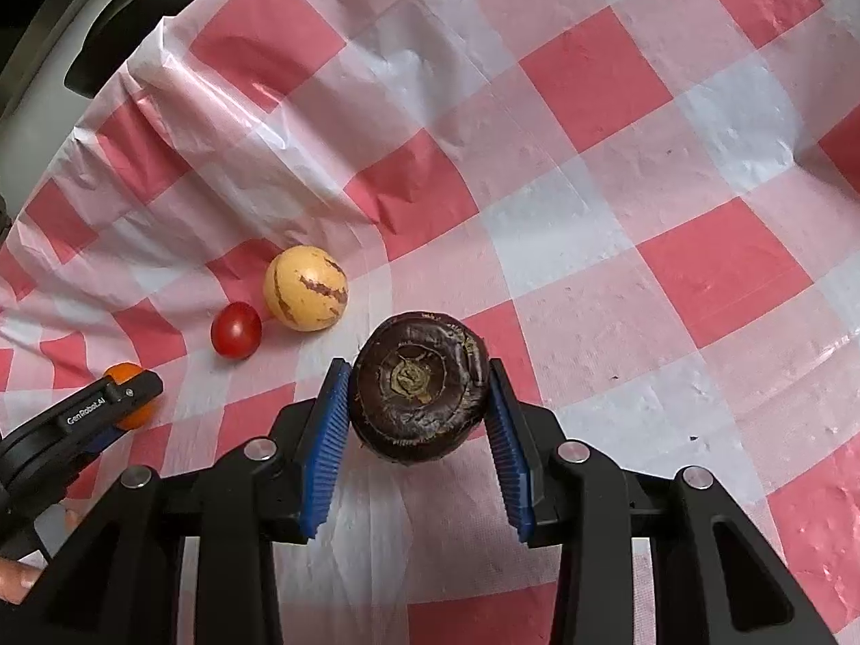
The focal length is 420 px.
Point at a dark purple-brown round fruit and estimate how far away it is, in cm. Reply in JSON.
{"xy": [419, 387], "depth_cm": 10.4}
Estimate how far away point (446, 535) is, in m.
0.115
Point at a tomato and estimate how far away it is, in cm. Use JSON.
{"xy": [236, 328], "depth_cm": 22.4}
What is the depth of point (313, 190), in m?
0.210
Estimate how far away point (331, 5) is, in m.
0.154
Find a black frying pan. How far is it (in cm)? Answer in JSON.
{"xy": [154, 13], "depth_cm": 33.6}
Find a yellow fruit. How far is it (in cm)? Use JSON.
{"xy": [306, 287], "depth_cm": 19.4}
